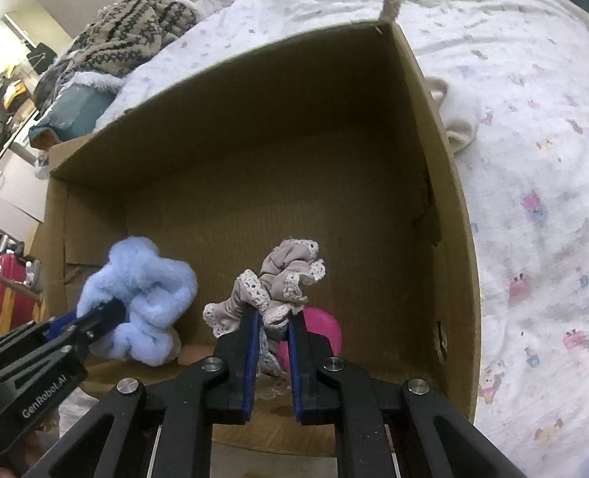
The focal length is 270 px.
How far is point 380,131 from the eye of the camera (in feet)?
0.610

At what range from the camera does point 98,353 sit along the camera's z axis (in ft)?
0.473

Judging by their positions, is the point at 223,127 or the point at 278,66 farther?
the point at 223,127

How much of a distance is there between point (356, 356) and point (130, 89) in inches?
25.50

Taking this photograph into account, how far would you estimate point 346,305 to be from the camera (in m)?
0.185

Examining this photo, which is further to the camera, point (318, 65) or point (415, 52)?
point (415, 52)

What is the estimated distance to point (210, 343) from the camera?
20.9 centimetres

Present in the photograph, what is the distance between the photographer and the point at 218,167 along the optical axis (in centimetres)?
22.4

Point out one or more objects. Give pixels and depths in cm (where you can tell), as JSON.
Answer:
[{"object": "bedspread", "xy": [543, 157]}, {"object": "blue scrunchie", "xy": [143, 303], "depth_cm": 15.8}, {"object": "beige scrunchie", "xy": [285, 276], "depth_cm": 12.3}]

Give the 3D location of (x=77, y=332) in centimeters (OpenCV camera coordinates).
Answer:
(-12.5, 5.4, 11.5)

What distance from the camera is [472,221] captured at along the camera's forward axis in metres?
0.186

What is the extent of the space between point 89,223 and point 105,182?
4.4 centimetres

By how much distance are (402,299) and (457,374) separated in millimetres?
85

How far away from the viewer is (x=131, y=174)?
21.1 centimetres

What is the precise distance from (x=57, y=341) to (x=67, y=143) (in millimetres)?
200

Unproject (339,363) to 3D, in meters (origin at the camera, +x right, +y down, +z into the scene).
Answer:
(0.015, 0.039, 0.079)

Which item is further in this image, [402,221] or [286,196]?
[286,196]

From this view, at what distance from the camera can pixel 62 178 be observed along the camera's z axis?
0.178m
